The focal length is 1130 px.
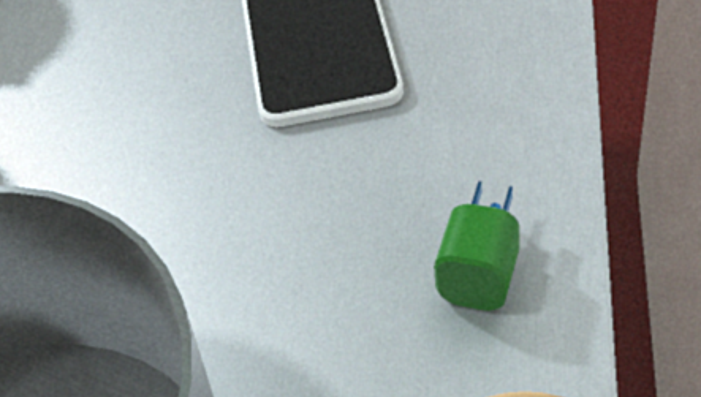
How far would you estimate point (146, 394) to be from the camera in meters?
0.434

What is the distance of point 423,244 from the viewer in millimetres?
474

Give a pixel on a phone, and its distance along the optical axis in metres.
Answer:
[315,27], 0.561 metres

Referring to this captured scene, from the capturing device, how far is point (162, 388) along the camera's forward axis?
0.435 metres

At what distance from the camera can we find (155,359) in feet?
1.427

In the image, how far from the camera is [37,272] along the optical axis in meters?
0.420

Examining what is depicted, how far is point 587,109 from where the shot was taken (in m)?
0.515

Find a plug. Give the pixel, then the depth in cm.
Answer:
[478,253], 42.8 cm
